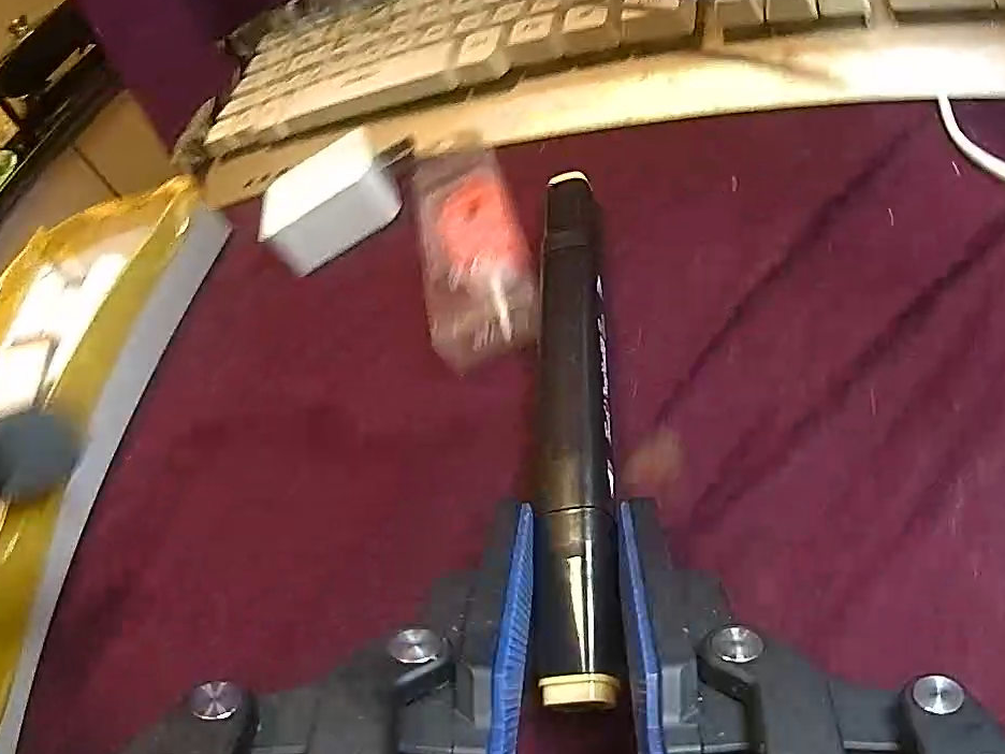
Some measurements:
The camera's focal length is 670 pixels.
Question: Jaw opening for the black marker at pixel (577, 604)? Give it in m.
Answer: About 0.014 m.

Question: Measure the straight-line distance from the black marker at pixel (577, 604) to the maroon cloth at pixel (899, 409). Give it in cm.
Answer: About 7.3 cm.

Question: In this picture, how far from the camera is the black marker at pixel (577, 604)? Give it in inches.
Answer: About 4.2 in.

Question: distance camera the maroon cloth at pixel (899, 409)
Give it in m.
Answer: About 0.121 m.

